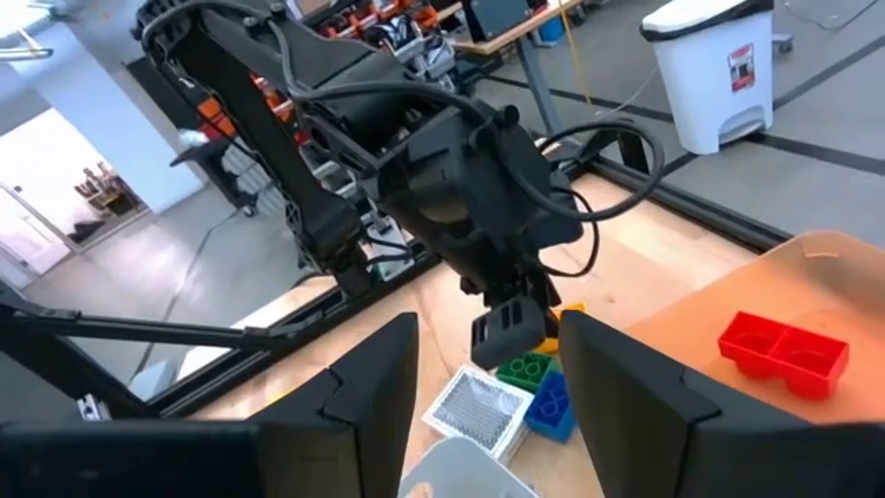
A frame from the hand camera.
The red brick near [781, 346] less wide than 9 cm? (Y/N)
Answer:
Y
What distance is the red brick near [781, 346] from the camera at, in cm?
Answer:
around 28.9 cm
